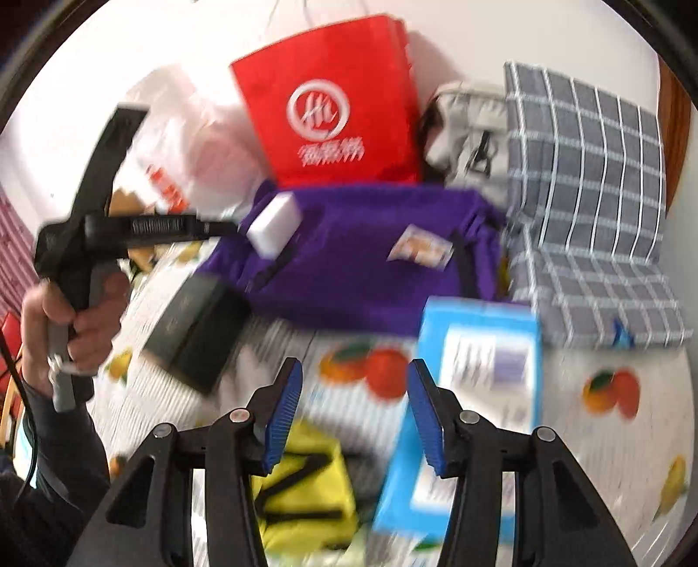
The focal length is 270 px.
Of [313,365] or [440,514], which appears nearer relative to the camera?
[440,514]

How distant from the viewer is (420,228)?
319mm

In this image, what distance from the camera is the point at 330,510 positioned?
13.4cm

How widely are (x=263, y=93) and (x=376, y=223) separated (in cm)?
24.9

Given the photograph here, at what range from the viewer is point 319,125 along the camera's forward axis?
0.305 m

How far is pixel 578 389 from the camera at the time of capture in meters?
0.165

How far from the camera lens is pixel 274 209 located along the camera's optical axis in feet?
1.106

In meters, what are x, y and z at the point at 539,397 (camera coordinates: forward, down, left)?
(0.130, 0.063, -0.115)

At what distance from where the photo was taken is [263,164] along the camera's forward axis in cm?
41.3

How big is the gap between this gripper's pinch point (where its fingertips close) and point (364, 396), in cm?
10.0

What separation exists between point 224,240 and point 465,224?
308 mm

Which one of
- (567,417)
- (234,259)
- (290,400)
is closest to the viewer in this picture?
(290,400)

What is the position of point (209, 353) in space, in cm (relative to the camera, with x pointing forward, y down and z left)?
(24.0, 5.7, 14.7)

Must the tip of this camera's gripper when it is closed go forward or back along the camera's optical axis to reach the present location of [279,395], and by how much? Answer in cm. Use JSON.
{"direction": "back", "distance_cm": 4.2}

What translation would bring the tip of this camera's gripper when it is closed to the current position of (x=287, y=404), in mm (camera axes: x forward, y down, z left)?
(-37, 4, 26)

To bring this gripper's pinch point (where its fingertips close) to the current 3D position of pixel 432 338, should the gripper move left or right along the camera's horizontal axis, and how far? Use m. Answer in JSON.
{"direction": "right", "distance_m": 0.050}

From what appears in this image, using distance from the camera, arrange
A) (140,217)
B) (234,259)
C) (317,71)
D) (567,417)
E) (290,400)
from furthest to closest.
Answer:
(234,259)
(317,71)
(567,417)
(140,217)
(290,400)

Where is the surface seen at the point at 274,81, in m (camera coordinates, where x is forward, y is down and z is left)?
(0.259, -0.284, 0.106)

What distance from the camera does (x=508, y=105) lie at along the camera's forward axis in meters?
0.188

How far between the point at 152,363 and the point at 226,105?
1.610 feet

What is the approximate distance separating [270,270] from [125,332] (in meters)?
0.309

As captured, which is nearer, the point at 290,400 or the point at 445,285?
the point at 290,400

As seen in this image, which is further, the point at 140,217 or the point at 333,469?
the point at 333,469

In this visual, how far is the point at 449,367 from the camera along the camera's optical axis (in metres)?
0.157

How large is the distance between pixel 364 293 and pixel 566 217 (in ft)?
0.820

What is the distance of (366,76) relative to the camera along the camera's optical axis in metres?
0.237

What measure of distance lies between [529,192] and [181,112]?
1.514 ft
